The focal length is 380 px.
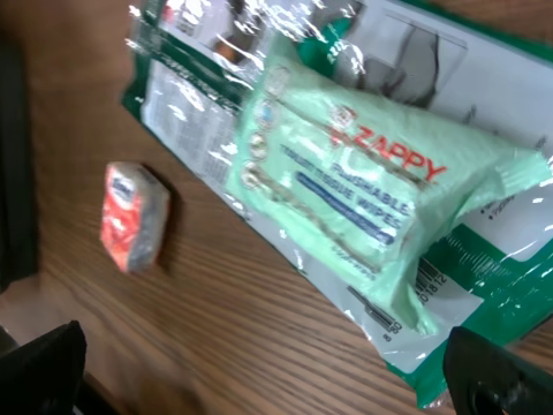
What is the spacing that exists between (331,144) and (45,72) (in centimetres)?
39.0

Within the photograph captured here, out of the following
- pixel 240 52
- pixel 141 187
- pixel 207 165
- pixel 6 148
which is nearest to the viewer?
pixel 240 52

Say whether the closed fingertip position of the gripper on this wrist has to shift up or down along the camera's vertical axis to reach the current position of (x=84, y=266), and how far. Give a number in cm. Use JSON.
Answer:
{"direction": "down", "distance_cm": 3.1}

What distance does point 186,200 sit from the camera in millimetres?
271

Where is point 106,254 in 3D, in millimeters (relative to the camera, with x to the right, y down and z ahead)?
(-168, 46, 364)

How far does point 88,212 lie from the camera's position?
1.234 feet

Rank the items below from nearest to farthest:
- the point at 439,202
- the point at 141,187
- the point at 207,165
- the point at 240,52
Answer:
1. the point at 439,202
2. the point at 240,52
3. the point at 207,165
4. the point at 141,187

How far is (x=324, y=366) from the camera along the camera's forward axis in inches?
8.40

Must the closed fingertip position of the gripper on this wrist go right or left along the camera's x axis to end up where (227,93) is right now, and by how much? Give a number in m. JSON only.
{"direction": "left", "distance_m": 0.025}

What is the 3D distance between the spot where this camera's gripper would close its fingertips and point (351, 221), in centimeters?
6.4

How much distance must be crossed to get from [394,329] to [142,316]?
250 millimetres

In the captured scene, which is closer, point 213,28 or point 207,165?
point 213,28

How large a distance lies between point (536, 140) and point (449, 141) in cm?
3.5

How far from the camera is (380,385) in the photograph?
19.2cm

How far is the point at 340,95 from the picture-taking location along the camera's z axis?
14.3 cm

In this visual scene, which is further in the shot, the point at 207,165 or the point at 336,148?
the point at 207,165

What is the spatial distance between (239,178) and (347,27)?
8.7cm

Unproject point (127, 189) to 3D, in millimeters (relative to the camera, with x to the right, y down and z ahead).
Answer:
(-110, -13, 272)

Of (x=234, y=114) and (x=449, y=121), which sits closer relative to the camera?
(x=449, y=121)

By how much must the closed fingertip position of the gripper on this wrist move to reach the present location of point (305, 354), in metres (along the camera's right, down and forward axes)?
(0.020, 0.052, 0.126)

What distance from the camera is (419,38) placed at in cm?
15.2

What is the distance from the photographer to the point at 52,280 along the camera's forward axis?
18.62 inches

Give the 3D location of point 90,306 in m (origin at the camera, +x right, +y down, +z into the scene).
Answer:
(-0.206, 0.109, 0.407)

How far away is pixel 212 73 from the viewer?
0.711 ft

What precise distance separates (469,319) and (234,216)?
144mm

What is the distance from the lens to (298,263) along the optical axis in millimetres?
199

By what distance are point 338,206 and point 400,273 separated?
33 mm
